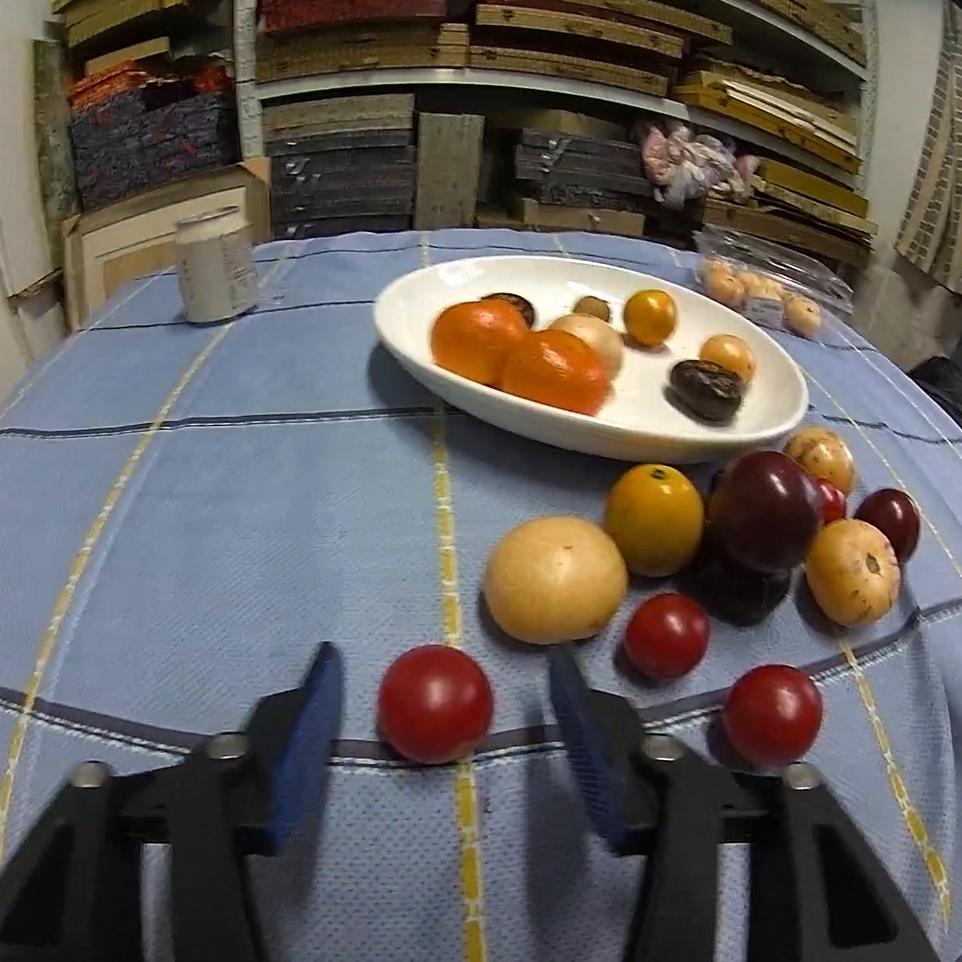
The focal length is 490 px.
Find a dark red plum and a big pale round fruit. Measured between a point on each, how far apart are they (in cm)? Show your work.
Dark red plum: pixel (763, 509), depth: about 12.5 cm
Big pale round fruit: pixel (554, 580), depth: about 13.5 cm
Gap across the image: about 6.8 cm
Depth gap = 13.5 - 12.5 = 1.0 cm
Total distance = sqrt(gap across the image^2 + depth gap^2) = sqrt(6.8^2 + 1.0^2) = 6.9 cm
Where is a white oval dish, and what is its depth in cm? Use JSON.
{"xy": [723, 441], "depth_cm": 16.8}
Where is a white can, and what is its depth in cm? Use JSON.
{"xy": [216, 266], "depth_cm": 30.0}
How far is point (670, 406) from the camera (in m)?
0.24
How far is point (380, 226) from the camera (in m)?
1.13
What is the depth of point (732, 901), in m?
0.09
